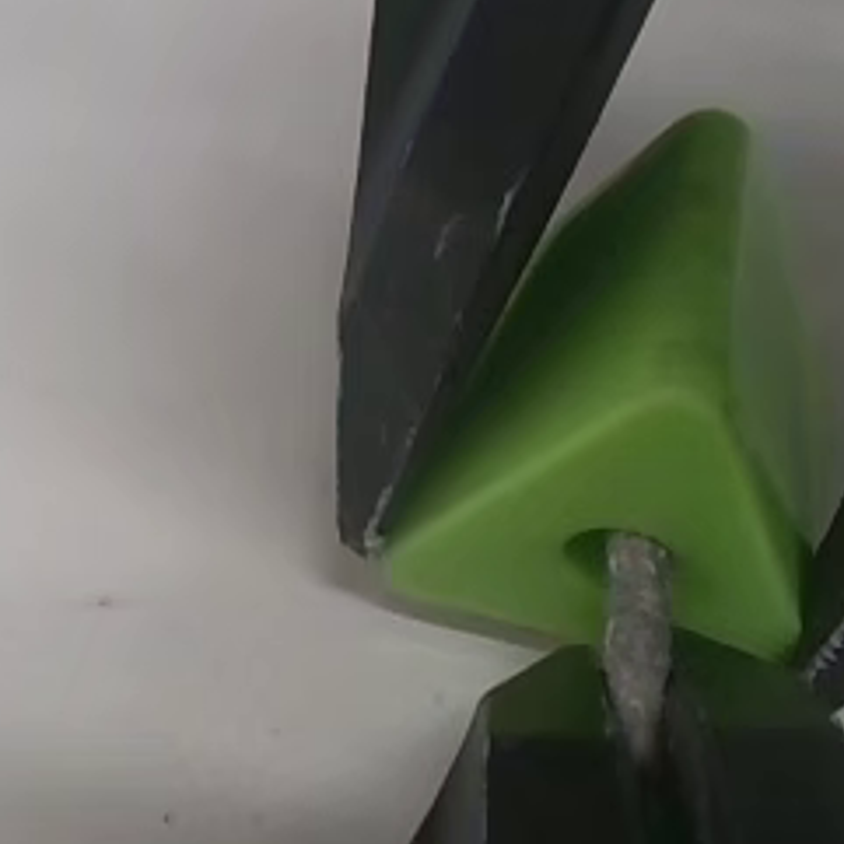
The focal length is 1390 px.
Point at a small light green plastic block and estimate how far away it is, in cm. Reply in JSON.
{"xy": [639, 404], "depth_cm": 8.7}
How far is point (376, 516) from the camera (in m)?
0.095
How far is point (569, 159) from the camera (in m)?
0.085
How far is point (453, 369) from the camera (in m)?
0.089
